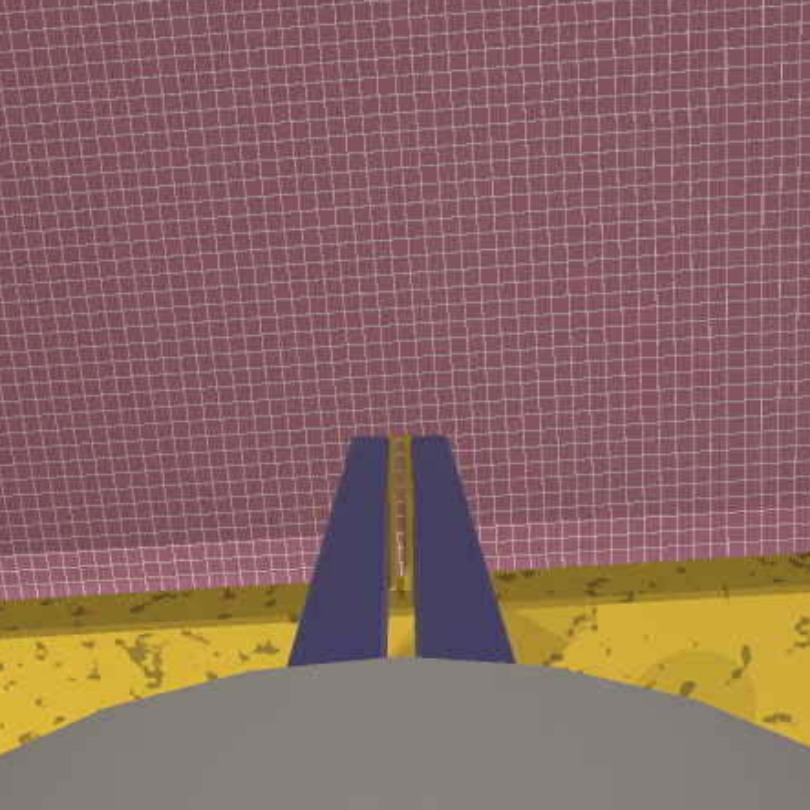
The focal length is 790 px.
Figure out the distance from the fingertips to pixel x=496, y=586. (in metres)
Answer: 0.201 metres
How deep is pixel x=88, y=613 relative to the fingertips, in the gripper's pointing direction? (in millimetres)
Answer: 163 millimetres
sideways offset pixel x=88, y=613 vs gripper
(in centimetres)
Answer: left by 12.7 centimetres
